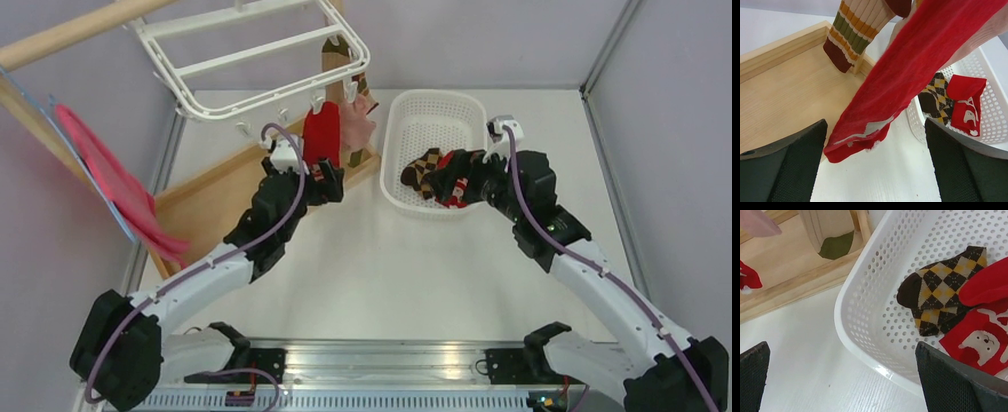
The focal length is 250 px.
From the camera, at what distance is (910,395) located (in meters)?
0.348

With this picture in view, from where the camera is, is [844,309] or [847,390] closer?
[844,309]

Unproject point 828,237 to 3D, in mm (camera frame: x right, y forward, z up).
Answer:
(-71, 381, 113)

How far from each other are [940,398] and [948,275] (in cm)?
27.8

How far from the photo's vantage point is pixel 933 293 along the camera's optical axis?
1.180 feet

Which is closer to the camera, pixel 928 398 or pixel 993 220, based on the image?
pixel 928 398

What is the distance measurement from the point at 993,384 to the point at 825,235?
0.338m

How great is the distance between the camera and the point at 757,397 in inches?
4.80

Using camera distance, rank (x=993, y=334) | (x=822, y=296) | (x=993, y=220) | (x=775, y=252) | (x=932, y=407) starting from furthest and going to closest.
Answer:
(x=775, y=252), (x=822, y=296), (x=993, y=220), (x=993, y=334), (x=932, y=407)

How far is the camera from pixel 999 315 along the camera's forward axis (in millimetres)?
319

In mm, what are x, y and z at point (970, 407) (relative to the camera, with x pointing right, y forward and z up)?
(33, 89, -33)

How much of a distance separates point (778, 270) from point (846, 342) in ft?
0.956

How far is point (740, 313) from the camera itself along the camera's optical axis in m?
0.463

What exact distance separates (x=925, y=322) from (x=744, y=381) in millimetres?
280

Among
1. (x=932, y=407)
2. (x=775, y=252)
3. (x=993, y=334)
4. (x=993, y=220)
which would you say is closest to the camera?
(x=932, y=407)

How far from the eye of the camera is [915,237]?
425 mm

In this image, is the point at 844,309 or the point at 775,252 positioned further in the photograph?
the point at 775,252

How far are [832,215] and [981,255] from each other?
0.212 metres

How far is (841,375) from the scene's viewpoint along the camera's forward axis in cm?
38.9

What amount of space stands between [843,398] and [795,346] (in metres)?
0.132

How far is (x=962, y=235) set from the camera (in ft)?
1.334

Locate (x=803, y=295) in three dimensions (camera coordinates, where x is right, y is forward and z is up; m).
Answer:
(-0.133, 0.460, 0.028)

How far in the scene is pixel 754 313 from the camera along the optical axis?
18.73 inches
